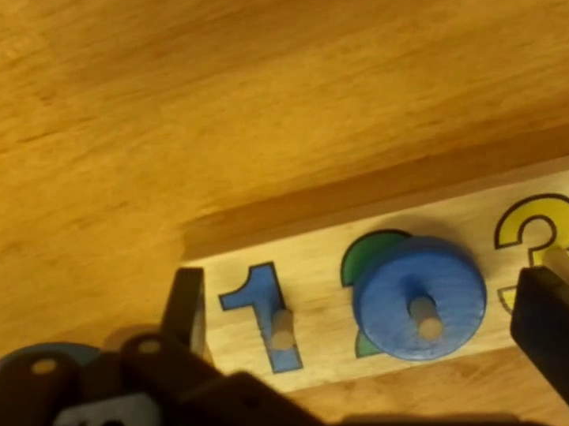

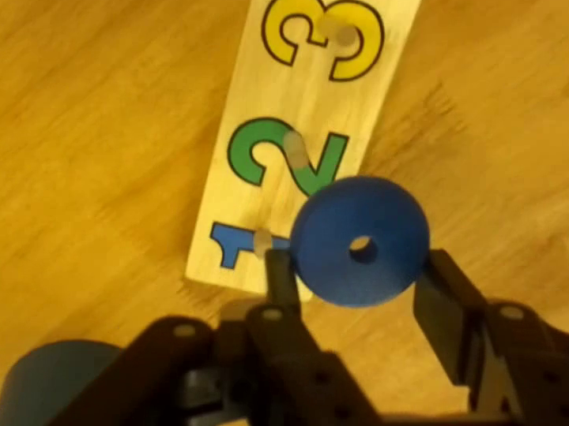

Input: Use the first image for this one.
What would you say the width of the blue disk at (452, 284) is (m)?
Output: Edge to edge, the blue disk at (452, 284) spans 0.038 metres.
